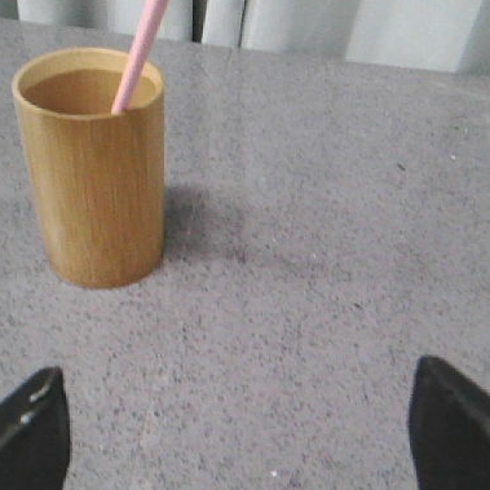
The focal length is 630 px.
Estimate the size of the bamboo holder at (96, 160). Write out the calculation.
True size ≈ 14.6 cm
Edges: (87, 48), (87, 286)
Size in the image = 286 - 48 = 238 px
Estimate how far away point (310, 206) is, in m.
0.498
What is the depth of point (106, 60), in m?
0.385
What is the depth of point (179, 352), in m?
0.380
